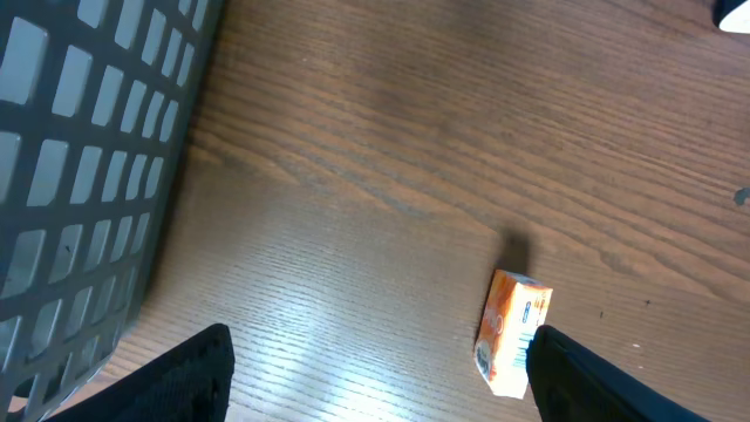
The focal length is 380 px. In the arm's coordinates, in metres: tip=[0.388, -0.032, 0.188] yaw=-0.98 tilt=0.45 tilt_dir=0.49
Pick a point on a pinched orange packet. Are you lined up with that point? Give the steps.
Pinched orange packet: at (519, 297)
Spot straight below the gripper: (364, 253)
Gap right in the image ~ 0.100 m
Gap up in the image ~ -0.022 m
Image right, in the arm's axes = (cos(yaw), sin(yaw)) = (cos(-0.98), sin(-0.98)) = (0.557, -0.830)
Image up, in the arm's axes = (-sin(yaw), cos(yaw)) = (0.830, 0.557)
Move = gap right * image right + gap up * image up = 0.100 * (0.557, -0.830) + (-0.022) * (0.830, 0.557) = (0.037, -0.095) m
New position = tip + move = (0.388, -0.032) + (0.037, -0.095) = (0.425, -0.127) m
Distance to move = sqrt(0.037**2 + (-0.095)**2) = 0.102 m
Lined up (within 0.02 m)? 0.102 >= 0.02, so no
